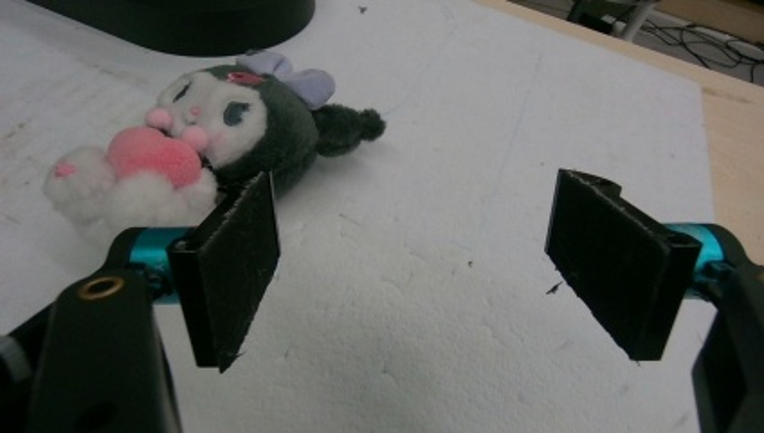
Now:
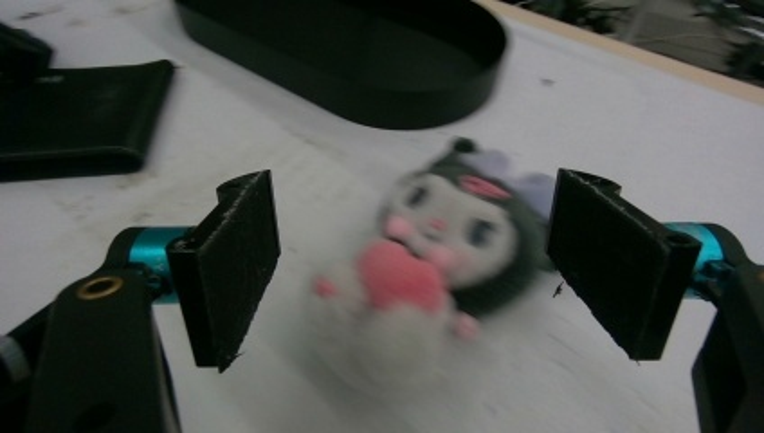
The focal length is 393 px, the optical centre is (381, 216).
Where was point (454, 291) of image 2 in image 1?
[215, 170]
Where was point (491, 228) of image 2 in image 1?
[245, 108]
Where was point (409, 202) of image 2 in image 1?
[175, 98]
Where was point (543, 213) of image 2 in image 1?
[310, 101]
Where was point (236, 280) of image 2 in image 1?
on the gripper
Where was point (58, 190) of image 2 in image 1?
out of view
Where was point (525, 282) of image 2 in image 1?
[290, 158]
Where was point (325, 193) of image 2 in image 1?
[122, 118]
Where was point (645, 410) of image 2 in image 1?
[413, 258]
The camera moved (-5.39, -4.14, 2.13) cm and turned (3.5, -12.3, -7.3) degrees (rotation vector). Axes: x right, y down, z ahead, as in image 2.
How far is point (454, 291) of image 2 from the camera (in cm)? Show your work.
Match in image 1: (215, 170)
Lens distortion: small
With the camera's turn undone = (215, 170) rotated by (-3.5, 12.3, 7.3) degrees = (313, 182)
Disparity in x = 313 - 454 = -141 px
Pixels from centre = 313 - 381 = -68 px
Depth = (focal length * move right - pixels from centre * move ahead) / disparity = (393 * (-5.39) - (-68) * 2.13) / (-141) = (-2118.27 - (-144.84)) / (-141) = -1973.43 / (-141) = 14.0 cm
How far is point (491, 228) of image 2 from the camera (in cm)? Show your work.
Match in image 1: (245, 108)
Lens distortion: small
With the camera's turn undone = (245, 108) rotated by (-3.5, 12.3, 7.3) degrees = (348, 127)
Disparity in x = 348 - 491 = -143 px
Pixels from centre = 348 - 381 = -33 px
Depth = (focal length * move right - pixels from centre * move ahead) / disparity = (393 * (-5.39) - (-33) * 2.13) / (-143) = (-2118.27 - (-70.29)) / (-143) = -2047.98 / (-143) = 14.3 cm
